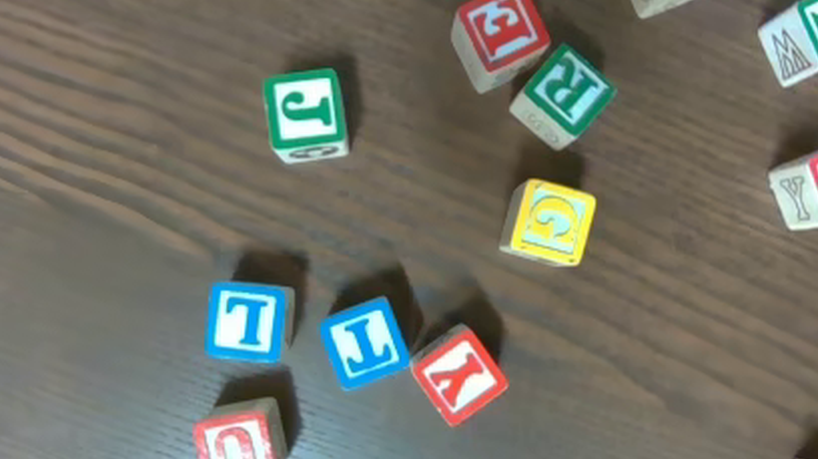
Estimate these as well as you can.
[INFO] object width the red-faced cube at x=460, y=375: 3 centimeters
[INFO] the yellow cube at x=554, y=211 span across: 3 centimeters
